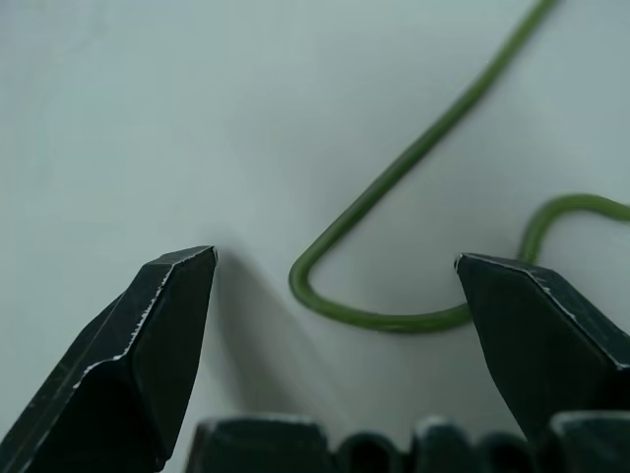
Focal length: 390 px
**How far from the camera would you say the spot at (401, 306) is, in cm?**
9.9 cm

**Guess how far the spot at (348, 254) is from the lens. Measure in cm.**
10.3 cm

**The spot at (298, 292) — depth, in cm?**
10.2 cm

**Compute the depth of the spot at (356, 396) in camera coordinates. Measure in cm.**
9.6 cm

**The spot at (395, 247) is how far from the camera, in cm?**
10.3 cm

